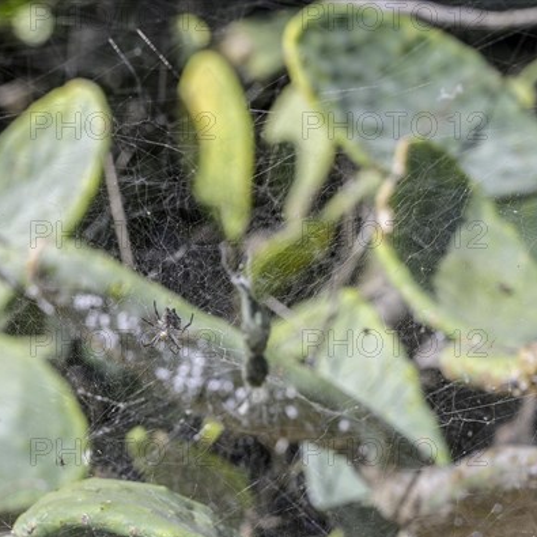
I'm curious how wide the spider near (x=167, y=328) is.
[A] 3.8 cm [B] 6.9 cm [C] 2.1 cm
C
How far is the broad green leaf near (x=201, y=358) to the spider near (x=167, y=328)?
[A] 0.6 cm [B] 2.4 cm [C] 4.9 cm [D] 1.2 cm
B
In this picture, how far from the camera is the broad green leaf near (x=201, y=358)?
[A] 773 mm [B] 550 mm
A
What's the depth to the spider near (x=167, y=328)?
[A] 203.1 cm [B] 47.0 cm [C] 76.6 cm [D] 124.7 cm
C
